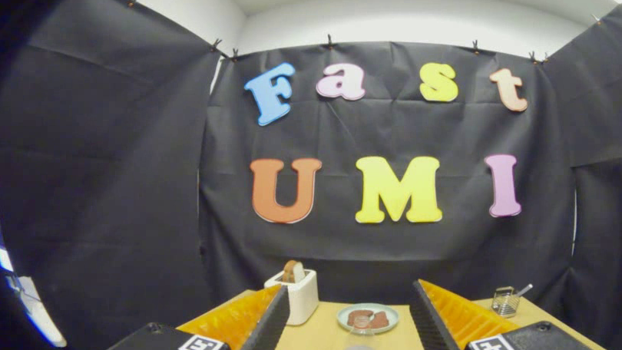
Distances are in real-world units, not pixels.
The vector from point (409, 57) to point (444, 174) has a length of 710 millimeters.
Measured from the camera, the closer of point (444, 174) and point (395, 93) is point (444, 174).
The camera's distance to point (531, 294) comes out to 659 millimeters.
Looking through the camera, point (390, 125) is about 1002 millimeters away.
